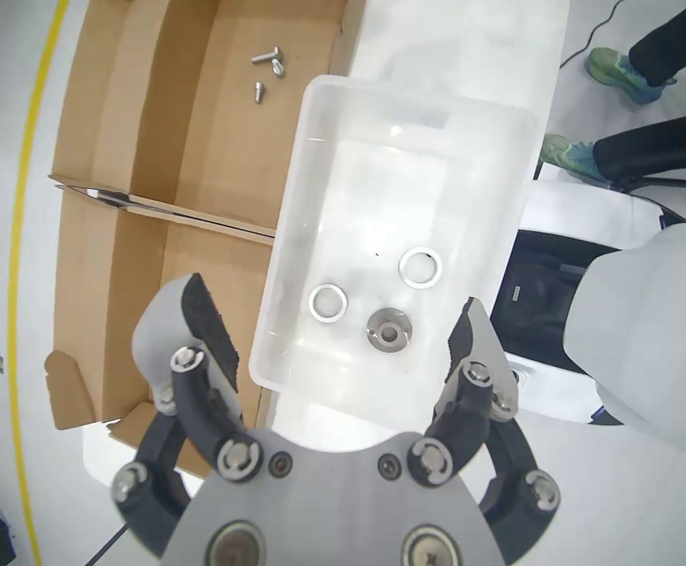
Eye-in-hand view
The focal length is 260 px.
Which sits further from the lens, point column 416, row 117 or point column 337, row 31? point column 337, row 31
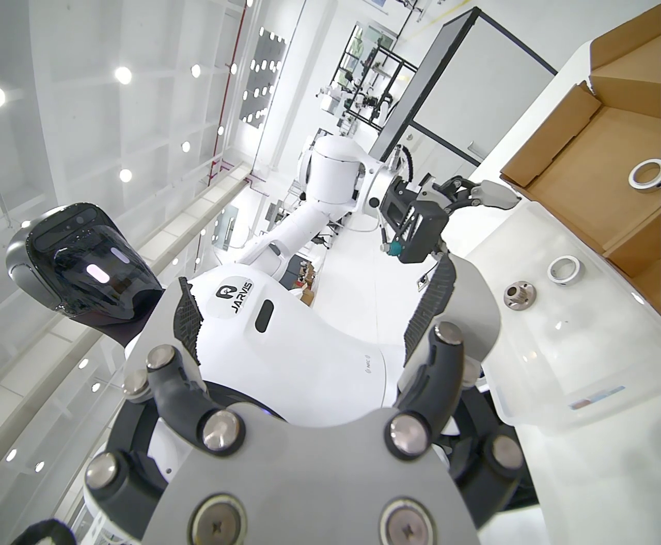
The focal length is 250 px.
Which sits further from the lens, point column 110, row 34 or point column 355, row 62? point column 355, row 62
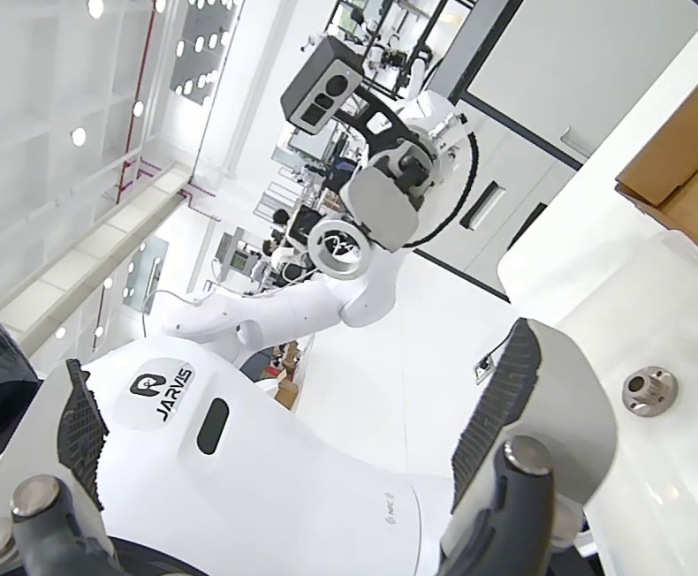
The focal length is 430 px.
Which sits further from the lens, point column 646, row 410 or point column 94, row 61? point column 94, row 61
